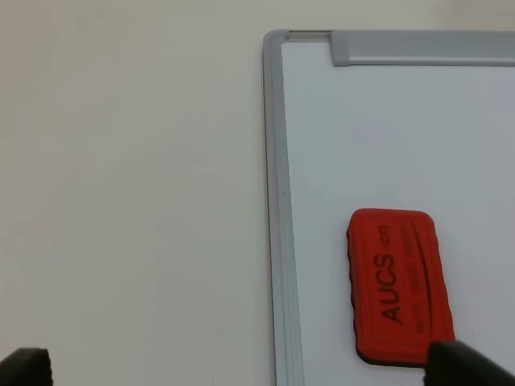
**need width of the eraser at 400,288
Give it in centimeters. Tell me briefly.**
The eraser at 400,288 measures 5.7 centimeters across.

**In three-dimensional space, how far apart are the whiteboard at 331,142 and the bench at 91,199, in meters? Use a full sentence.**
Taking depth into account, the whiteboard at 331,142 and the bench at 91,199 are 0.201 meters apart.

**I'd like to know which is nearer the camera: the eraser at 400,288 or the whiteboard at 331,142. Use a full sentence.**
From the camera's viewpoint, the closer of the eraser at 400,288 and the whiteboard at 331,142 is the eraser.

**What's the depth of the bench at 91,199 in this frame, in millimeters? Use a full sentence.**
From where the picture was taken, the bench at 91,199 is about 449 millimeters away.

